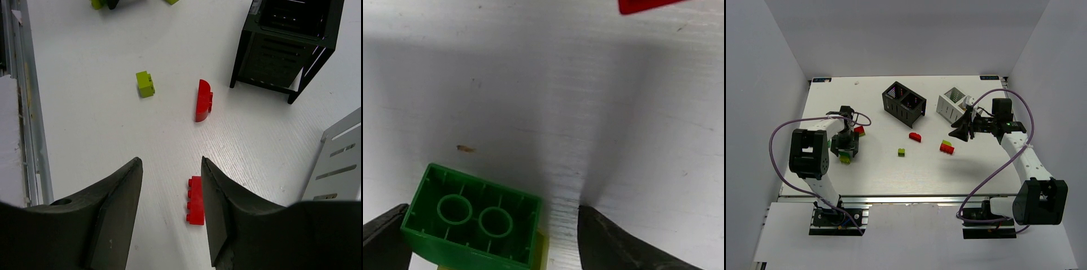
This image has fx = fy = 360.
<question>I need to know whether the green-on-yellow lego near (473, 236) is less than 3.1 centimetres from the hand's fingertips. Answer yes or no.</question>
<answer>Yes</answer>
